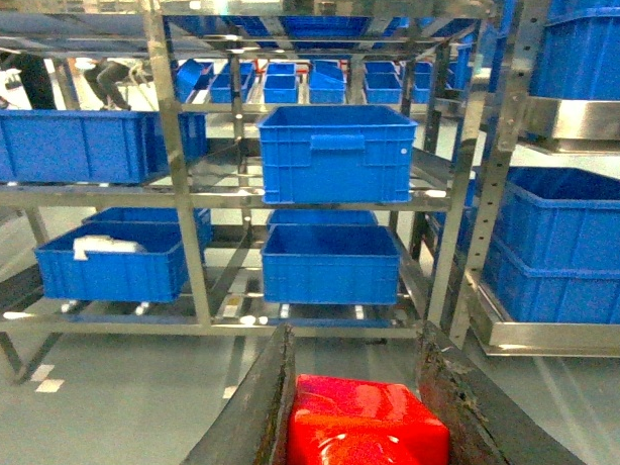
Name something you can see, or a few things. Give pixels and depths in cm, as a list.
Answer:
- red block [365, 429]: 7.3 cm

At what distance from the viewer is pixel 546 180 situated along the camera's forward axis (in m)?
1.32

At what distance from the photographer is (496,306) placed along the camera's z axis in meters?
1.11

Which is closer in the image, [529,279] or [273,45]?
[529,279]

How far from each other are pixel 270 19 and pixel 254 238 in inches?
43.15

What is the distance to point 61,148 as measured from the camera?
99.3cm

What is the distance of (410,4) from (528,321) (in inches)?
31.66

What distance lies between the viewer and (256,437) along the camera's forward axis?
63mm

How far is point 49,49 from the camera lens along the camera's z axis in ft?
4.21

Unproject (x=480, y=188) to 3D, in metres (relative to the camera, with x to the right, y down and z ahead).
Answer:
(0.418, -0.108, 0.991)

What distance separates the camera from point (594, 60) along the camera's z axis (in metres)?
0.72

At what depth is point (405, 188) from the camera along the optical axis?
0.85 m

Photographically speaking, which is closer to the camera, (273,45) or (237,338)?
(273,45)

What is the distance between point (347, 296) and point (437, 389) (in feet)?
3.87

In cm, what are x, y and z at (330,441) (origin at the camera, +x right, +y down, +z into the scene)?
(0.4, 3.8, 7.3)

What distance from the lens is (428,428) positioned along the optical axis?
72mm

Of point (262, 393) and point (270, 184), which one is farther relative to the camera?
point (270, 184)

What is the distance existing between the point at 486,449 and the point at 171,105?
0.91 m
